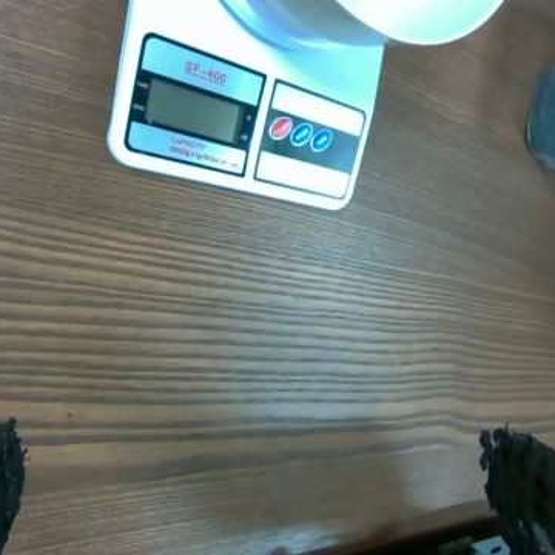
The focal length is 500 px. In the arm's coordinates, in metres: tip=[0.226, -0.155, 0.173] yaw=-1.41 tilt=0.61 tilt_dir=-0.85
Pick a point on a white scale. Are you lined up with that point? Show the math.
White scale: pixel (242, 110)
Going straight down, the gripper lands at: (75, 297)
Error right in the image ~ 0.084 m
Error up in the image ~ 0.098 m
Image right, in the arm's axes = (cos(yaw), sin(yaw)) = (cos(-1.41), sin(-1.41)) = (0.160, -0.987)
Image up, in the arm's axes = (-sin(yaw), cos(yaw)) = (0.987, 0.160)
Move = error right * image right + error up * image up = 0.084 * (0.160, -0.987) + 0.098 * (0.987, 0.160) = (0.110, -0.067) m
Target = tip + move = (0.226, -0.155) + (0.110, -0.067) = (0.336, -0.222) m
Distance to move = sqrt(0.110**2 + (-0.067)**2) = 0.129 m
Lined up (within 0.02 m)? 0.129 >= 0.02, so no
